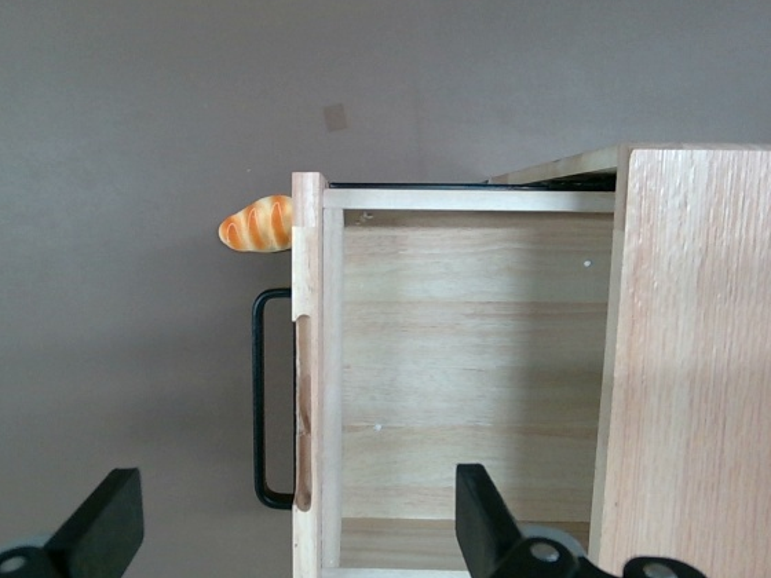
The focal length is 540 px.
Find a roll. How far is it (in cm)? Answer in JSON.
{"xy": [255, 225], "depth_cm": 60.0}
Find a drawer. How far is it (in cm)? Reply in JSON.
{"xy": [468, 352], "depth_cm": 43.4}
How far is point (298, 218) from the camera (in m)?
0.324
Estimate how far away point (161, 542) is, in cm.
68.8
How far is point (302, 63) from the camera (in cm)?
61.2
